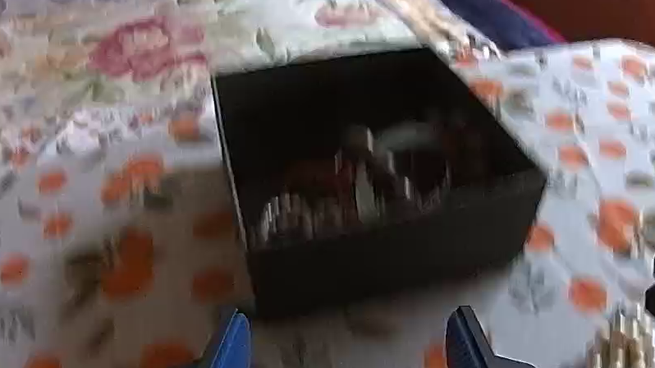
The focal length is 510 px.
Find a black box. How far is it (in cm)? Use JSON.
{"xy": [284, 114], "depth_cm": 27.7}
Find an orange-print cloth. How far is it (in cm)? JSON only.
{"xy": [24, 303], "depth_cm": 21.3}
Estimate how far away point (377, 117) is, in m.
0.296
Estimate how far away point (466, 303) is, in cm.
22.0
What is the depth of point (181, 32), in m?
1.036
